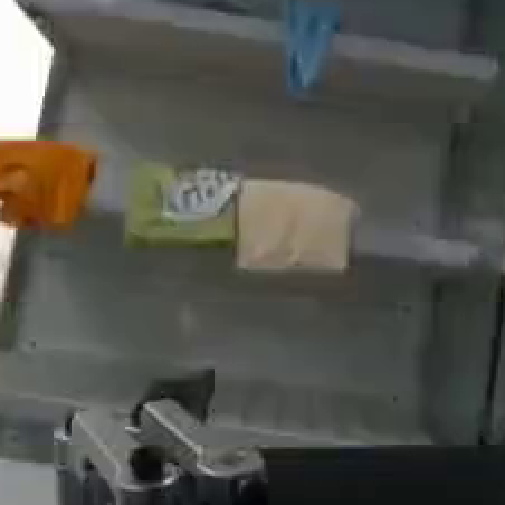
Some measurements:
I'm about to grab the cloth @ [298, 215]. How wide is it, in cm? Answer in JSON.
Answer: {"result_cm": 18.9}
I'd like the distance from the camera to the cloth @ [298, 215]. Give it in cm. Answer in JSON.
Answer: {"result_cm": 126.5}
